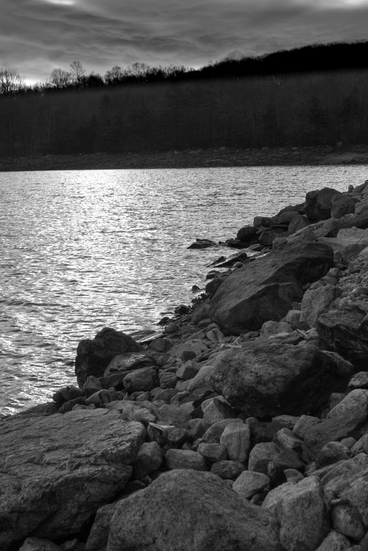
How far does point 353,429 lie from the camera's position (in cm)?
561

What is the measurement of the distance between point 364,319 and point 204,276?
11.0 m

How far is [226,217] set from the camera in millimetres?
31607

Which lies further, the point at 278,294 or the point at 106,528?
the point at 278,294

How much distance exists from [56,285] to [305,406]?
11.8 metres

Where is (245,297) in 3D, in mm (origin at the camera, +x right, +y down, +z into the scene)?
(853, 301, 10536)

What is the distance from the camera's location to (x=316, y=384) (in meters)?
6.42

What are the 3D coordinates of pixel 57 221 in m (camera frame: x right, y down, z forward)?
(-5.74, -2.45, 33.22)

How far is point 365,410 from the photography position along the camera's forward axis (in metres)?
5.76

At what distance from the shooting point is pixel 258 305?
10.4 meters

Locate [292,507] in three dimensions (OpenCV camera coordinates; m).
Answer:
(0.60, 1.29, 4.40)

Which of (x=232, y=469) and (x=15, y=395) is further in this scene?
(x=15, y=395)

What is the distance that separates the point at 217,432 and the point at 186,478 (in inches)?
66.8

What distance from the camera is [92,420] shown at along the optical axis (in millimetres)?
6325

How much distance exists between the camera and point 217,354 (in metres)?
8.81

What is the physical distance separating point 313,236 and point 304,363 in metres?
9.45

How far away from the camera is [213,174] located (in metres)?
77.8

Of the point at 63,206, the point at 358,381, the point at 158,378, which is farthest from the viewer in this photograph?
the point at 63,206

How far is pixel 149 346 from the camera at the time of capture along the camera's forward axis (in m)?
10.8

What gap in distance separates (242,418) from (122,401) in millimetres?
1965

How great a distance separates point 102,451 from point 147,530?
4.80 ft

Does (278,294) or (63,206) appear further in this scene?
(63,206)

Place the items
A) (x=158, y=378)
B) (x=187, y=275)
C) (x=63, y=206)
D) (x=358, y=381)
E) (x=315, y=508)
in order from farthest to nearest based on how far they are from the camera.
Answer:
(x=63, y=206) → (x=187, y=275) → (x=158, y=378) → (x=358, y=381) → (x=315, y=508)
